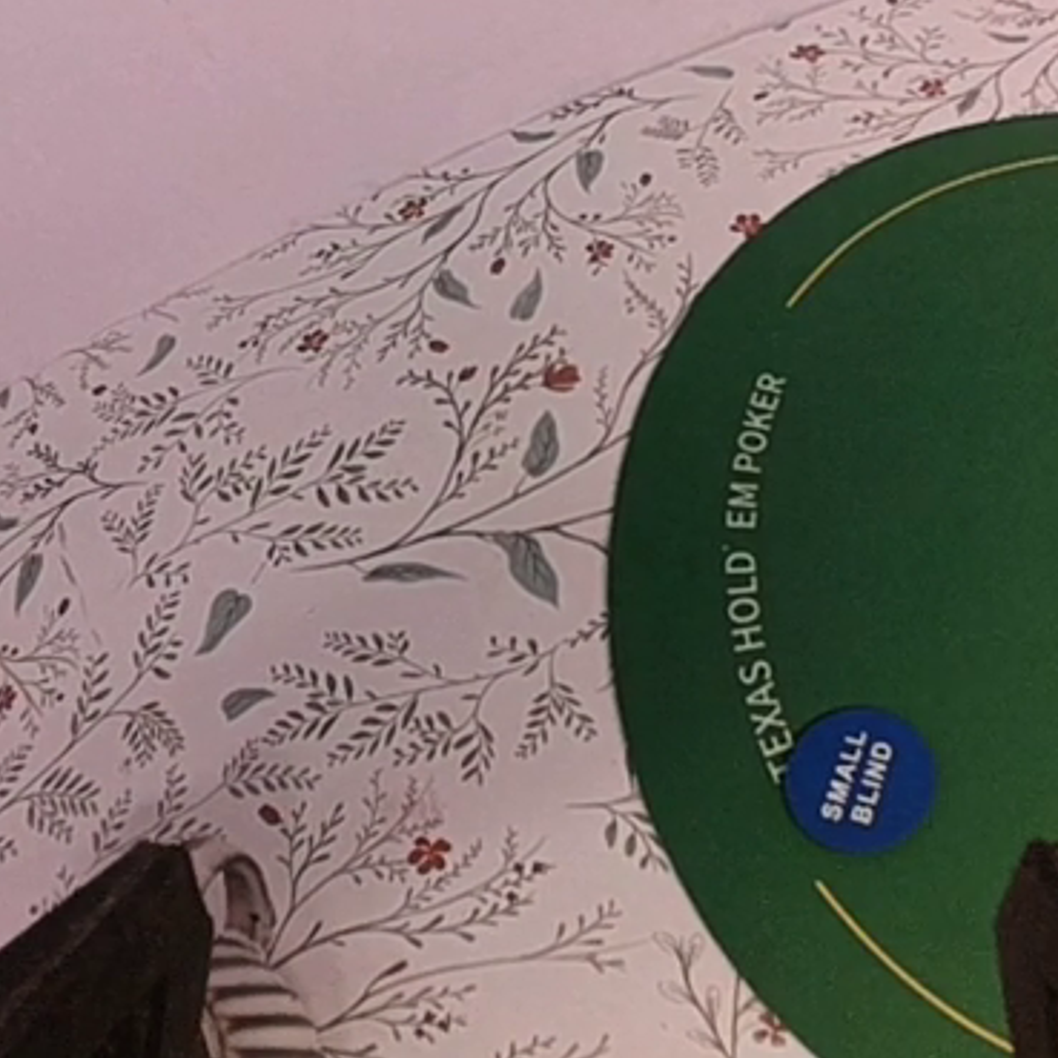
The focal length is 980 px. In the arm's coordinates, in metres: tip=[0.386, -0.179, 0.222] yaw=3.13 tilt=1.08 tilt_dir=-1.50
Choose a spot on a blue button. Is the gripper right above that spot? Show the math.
Blue button: at (858, 778)
Where the gripper would land: (705, 990)
Offset right in the image ≈ 0.052 m
Offset up in the image ≈ 0.066 m
Image right, in the arm's axes = (cos(yaw), sin(yaw)) = (cos(3.13), sin(3.13)) = (-1.000, 0.012)
Image up, in the arm's axes = (-sin(yaw), cos(yaw)) = (-0.012, -1.000)
Move = offset right × image right + offset up × image up = 0.052 × (-1.000, 0.012) + 0.066 × (-0.012, -1.000) = (-0.053, -0.065) m
Target = tip + move = (0.386, -0.179) + (-0.053, -0.065) = (0.333, -0.244) m
Distance to move = √((-0.053)² + (-0.065)²) = 0.084 m
Lined up (within 0.02 m)? 0.084 ≥ 0.02, so no
